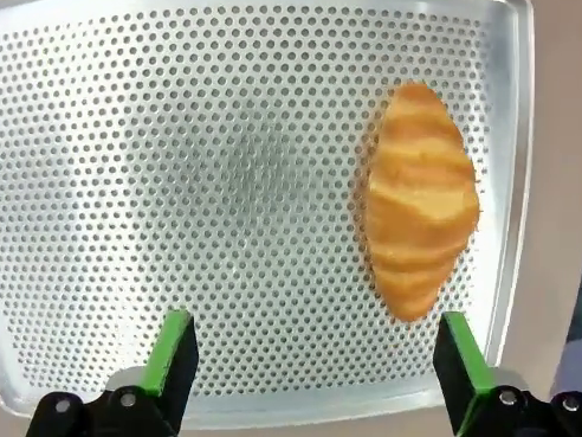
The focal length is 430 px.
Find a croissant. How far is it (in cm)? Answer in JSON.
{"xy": [420, 214], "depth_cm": 22.3}
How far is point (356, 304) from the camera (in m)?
0.28
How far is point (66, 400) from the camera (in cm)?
8.2
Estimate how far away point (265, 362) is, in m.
0.28
